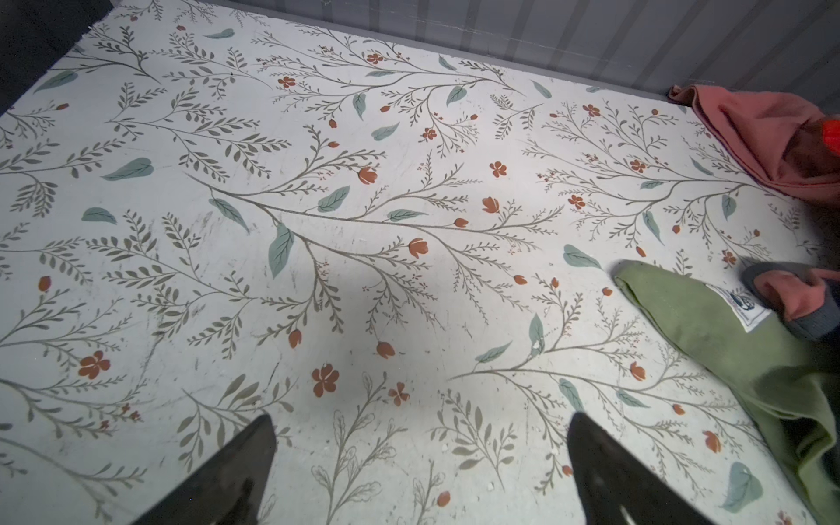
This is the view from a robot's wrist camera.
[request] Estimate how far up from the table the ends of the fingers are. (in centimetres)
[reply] The drop is 9cm.
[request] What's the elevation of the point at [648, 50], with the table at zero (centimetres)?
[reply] It's 2cm up.
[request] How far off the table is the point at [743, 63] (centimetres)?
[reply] It's 3cm up.
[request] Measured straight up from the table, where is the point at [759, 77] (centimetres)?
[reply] It's 2cm up.
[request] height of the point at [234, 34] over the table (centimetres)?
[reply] It's 0cm up.
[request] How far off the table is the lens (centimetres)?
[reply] The camera is at 19cm.
